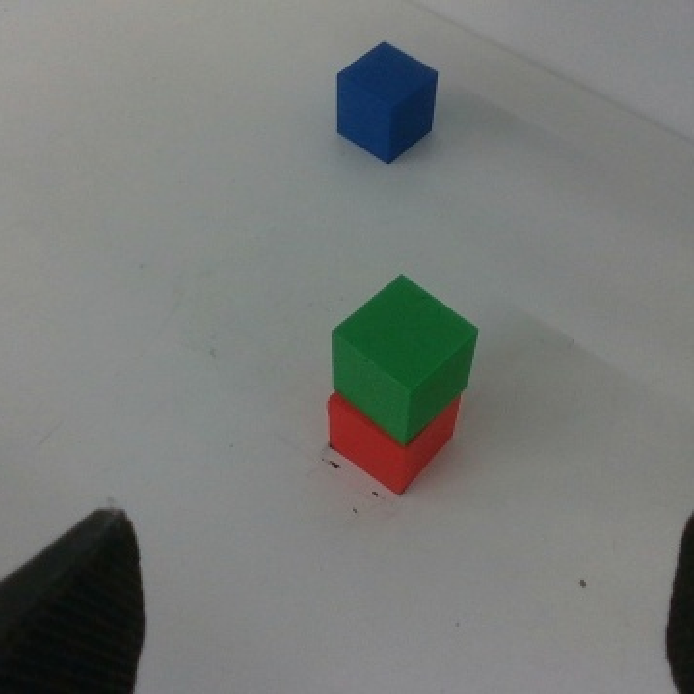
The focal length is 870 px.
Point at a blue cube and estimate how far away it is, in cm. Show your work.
Position in the image: (386, 83)
Edge pixels: (338, 73), (431, 129)
Apparent span = √((431 - 338)² + (129 - 73)²) = 109 px
Actual span ≈ 8.2 cm
Distance from the camera = focal length · actual span / apparent span = 870 · 8.2 / 109 = 65.4 cm
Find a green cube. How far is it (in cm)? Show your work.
Position in the image: (403, 344)
Edge pixels: (359, 407), (444, 305)
Apparent span = √((444 - 359)² + (407 - 305)²) = 133 px
Actual span ≈ 6.5 cm
Distance from the camera = focal length · actual span / apparent span = 870 · 6.5 / 133 = 42.5 cm
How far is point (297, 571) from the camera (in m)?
0.442
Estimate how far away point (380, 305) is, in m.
0.409
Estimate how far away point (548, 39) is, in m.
0.654
